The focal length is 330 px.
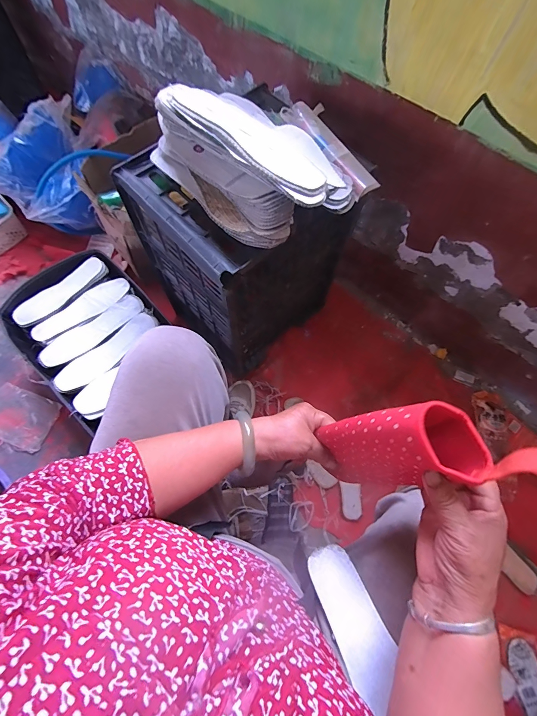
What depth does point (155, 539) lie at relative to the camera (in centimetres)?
27.2

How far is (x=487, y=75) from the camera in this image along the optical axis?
0.472 meters

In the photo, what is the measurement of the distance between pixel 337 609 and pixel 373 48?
80.3cm

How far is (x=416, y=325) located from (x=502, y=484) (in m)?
0.454

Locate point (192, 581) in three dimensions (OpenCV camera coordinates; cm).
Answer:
(-5.7, 16.8, 24.8)

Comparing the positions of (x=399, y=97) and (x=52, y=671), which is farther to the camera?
(x=399, y=97)

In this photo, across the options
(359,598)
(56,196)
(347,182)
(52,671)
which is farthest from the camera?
(56,196)

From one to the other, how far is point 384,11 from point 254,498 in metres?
0.913

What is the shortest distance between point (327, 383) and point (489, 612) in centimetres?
62.0

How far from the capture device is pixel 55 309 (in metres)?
0.777

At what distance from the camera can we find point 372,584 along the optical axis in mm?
375

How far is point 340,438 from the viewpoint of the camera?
1.166 feet

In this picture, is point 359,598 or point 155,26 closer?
point 359,598

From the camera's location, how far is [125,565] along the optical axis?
240mm

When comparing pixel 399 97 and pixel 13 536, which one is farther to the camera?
pixel 399 97

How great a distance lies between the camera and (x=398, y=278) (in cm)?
85.7

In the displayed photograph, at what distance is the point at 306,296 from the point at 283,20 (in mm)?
509

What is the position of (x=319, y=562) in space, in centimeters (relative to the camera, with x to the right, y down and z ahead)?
(6.2, 24.4, 39.4)

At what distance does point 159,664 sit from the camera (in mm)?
198

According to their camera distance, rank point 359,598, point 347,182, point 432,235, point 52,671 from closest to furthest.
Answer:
point 52,671 < point 359,598 < point 347,182 < point 432,235

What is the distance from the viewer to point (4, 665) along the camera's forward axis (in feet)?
0.525

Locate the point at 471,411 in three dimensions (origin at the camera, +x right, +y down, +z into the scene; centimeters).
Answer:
(54.6, 14.4, 88.7)

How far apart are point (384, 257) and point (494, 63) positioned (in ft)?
1.350
